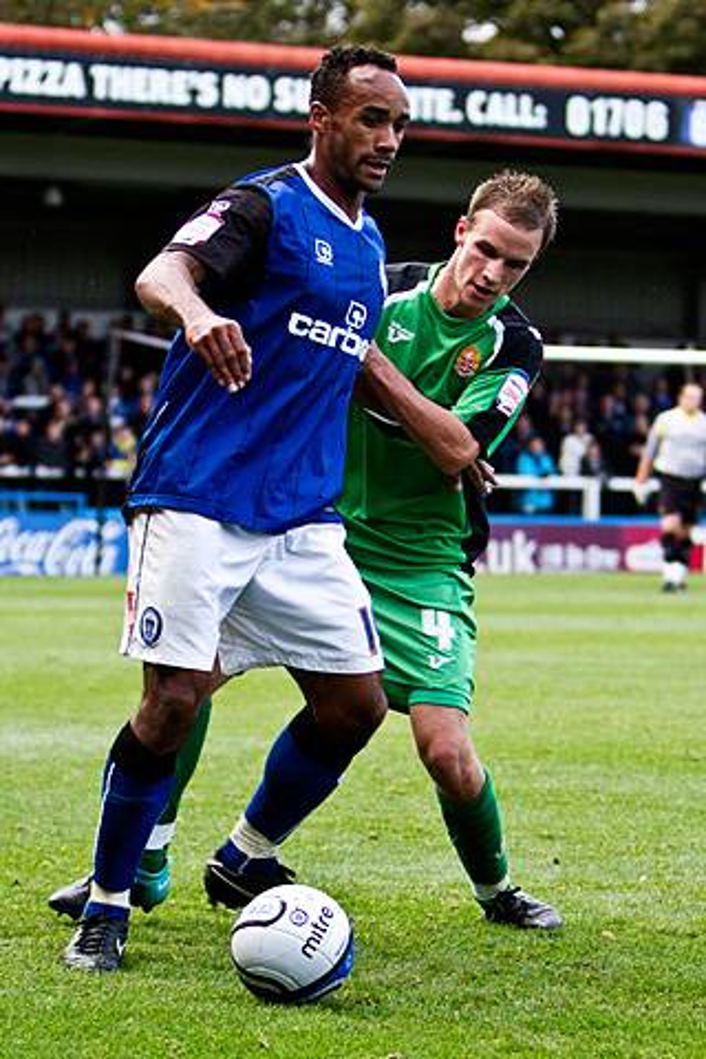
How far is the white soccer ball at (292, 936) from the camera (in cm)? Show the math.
Endpoints: (230, 943), (354, 943)
Physical size ~ 29.1 cm
Size in the image = 354 - 230 = 124 px
Focal length ~ 2210 px
Depth = focal length * physical size / size in the image = 2210 * 29.1 / 124 = 518.6 cm
